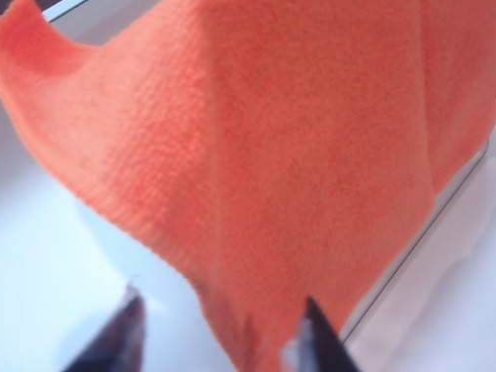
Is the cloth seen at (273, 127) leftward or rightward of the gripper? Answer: Right.
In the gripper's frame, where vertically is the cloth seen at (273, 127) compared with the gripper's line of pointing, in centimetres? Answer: Up 1.4cm.
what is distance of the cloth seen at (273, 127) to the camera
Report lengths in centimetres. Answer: 13.8cm.
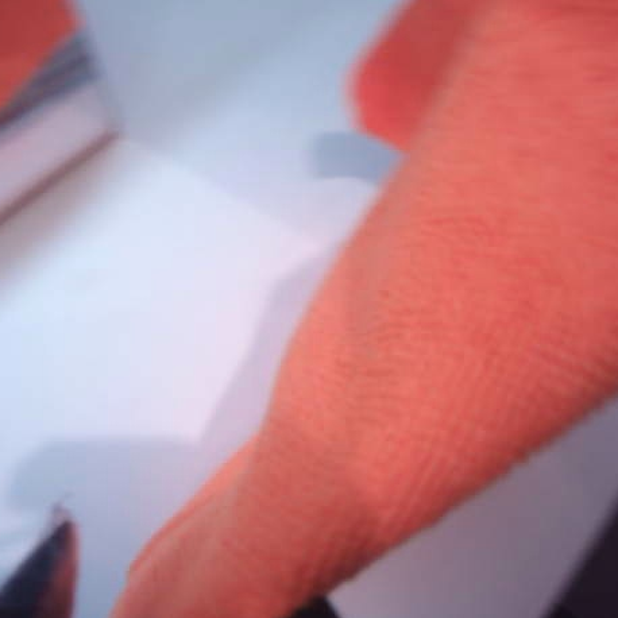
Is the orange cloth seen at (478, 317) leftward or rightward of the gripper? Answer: Right.
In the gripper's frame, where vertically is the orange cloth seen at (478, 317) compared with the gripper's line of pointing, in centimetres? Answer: Up 2.8cm.
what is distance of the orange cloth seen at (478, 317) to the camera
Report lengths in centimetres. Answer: 10.1cm.
